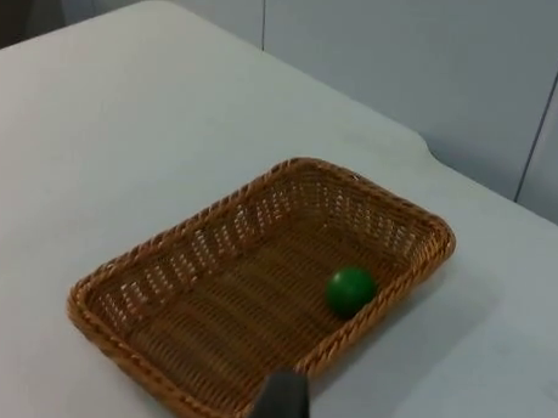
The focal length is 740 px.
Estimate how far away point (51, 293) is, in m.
0.649
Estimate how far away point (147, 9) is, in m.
1.089
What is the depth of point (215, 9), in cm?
105.8
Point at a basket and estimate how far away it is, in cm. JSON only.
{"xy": [213, 305], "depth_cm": 64.0}
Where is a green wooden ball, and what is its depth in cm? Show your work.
Position in the image: (351, 287)
Edge pixels: (330, 308), (367, 271)
Span in the image = √((367 − 330)² + (308 − 271)²) = 52 px
True span ≈ 4.4 cm
Depth = focal length × true span ÷ span in the image = 740 × 4.4 ÷ 52 = 62.6 cm
